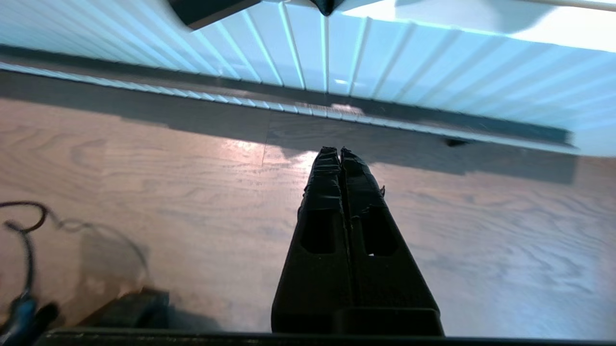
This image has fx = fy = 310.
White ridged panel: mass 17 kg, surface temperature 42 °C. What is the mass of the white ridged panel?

17 kg

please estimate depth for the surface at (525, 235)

55.2cm

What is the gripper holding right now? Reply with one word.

Nothing

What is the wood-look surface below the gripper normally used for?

It looks like a floor, which is normally used for walking and standing things on.

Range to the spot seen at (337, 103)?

30.2cm

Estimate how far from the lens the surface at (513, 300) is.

55.2cm

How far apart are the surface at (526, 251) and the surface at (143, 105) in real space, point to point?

76.1cm

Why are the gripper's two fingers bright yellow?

The gripper's fingers aren't yellow; they are black.

